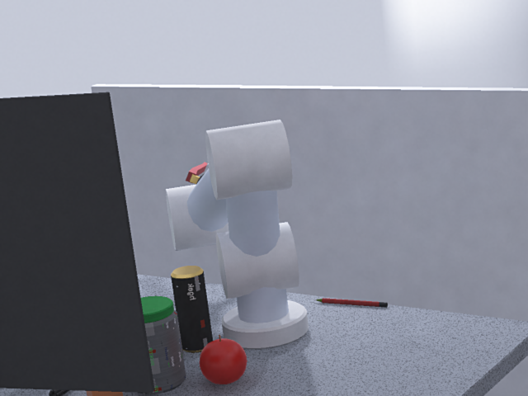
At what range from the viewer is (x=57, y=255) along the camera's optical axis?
5.220ft

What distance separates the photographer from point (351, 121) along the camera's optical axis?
2.556m

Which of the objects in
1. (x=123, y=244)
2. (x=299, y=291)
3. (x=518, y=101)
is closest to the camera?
(x=123, y=244)

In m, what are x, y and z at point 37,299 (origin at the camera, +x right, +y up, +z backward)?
(-0.285, -0.127, -1.619)

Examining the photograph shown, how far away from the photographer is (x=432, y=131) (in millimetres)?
2456

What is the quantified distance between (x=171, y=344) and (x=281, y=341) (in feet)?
0.700

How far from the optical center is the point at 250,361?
201.7cm

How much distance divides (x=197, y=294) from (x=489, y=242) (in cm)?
67.3

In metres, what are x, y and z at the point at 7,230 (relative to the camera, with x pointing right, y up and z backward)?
(-0.321, -0.041, -1.604)

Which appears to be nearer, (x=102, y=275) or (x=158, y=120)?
(x=102, y=275)

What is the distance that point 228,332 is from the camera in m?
2.081

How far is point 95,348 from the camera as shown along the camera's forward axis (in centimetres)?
161.3

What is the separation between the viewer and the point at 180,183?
2864 mm

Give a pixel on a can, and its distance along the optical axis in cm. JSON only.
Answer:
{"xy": [191, 308], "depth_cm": 205.6}

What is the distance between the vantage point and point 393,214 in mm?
2562

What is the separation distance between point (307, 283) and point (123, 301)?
1188 mm

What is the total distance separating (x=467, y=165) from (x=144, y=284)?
0.652 meters

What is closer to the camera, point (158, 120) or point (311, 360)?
point (311, 360)
